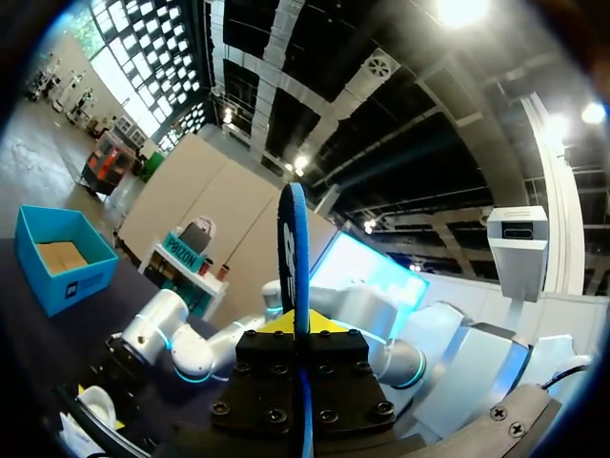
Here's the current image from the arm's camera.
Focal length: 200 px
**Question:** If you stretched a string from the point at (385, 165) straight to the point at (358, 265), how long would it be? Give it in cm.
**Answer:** 417.7 cm

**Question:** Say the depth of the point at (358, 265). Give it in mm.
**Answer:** 1861 mm

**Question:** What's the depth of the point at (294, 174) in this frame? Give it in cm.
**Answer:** 765.2 cm

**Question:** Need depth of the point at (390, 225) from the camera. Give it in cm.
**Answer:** 702.7 cm

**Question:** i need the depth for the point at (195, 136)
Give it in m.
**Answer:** 2.162 m

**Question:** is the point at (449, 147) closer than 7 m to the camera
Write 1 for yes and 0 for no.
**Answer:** 1

